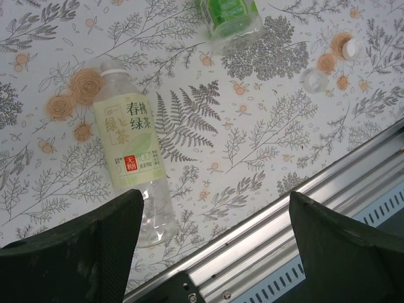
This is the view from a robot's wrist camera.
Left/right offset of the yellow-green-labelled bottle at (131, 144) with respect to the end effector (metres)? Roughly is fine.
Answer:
left: 0.09
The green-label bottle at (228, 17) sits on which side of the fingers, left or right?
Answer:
right
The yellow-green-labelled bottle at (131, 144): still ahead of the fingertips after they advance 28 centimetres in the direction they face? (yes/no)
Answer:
no
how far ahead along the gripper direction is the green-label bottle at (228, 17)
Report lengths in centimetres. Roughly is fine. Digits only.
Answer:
24
